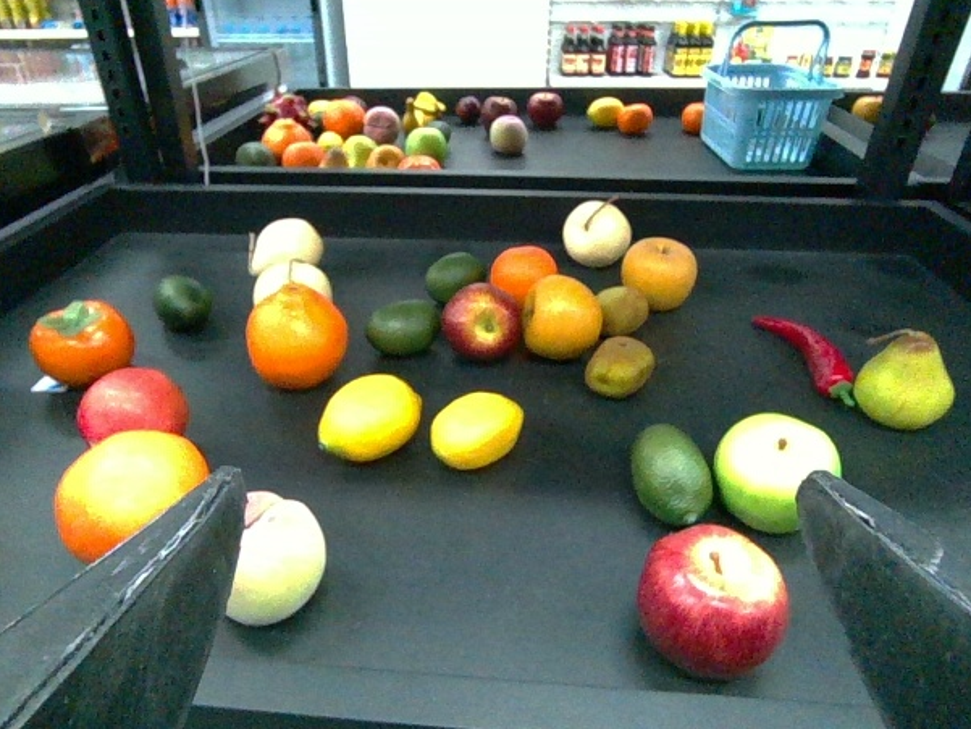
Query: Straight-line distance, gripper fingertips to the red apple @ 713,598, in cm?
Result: Around 30.2 centimeters, I'd say.
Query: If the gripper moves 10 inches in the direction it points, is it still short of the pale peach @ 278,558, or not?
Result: Nope
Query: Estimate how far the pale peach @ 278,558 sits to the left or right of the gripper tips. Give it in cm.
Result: Around 12.1 centimeters to the left.
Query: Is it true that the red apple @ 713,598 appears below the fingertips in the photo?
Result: Yep.
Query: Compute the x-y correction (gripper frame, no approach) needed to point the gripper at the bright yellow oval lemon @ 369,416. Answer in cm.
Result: Move the gripper 8.8 centimeters to the left and 24.5 centimeters down.
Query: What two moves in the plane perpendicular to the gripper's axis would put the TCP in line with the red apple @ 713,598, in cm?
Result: To line the gripper up with the red apple @ 713,598 in its own frame, it should move 12.8 centimeters to the right and 22.3 centimeters down.
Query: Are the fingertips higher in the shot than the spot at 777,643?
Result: Yep.
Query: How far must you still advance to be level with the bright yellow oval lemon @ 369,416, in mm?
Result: Looks like 357 millimeters.
